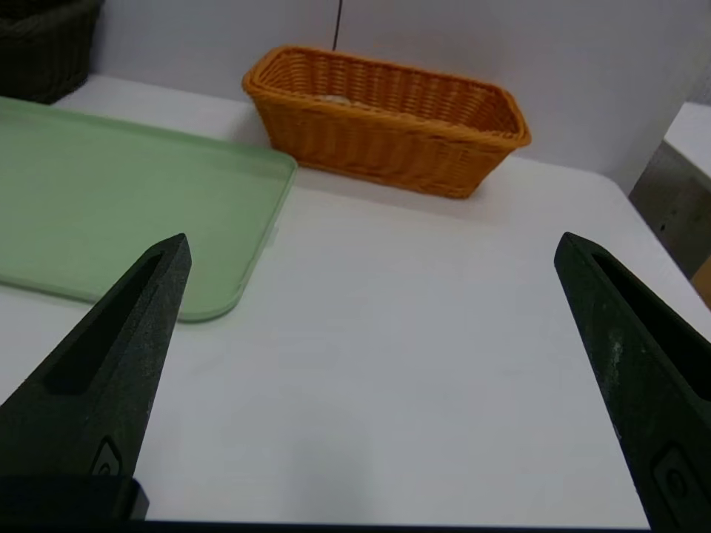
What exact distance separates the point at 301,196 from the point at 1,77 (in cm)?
35.8

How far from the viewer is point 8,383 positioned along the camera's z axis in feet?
0.849

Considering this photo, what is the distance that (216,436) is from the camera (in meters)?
0.258

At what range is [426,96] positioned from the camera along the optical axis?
1.993ft

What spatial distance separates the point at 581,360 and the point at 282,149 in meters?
0.355

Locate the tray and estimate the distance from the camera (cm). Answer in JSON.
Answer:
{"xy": [37, 192], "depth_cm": 40.4}

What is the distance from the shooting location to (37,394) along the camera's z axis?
69 mm

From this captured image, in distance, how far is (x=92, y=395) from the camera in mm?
70

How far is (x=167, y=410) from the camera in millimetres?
265

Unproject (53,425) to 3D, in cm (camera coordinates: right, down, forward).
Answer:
(-4.2, 2.2, 6.4)

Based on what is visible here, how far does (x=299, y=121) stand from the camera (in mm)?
480

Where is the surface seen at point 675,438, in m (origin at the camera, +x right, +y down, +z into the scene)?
(0.049, 0.027, 0.076)

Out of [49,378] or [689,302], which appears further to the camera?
[689,302]

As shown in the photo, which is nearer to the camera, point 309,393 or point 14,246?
point 309,393

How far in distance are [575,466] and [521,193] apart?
0.361 meters

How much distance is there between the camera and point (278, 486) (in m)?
0.243

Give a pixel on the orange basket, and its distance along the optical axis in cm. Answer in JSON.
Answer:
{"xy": [384, 140], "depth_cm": 48.0}

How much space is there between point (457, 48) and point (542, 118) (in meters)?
0.144

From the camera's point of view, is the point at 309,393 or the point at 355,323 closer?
the point at 309,393
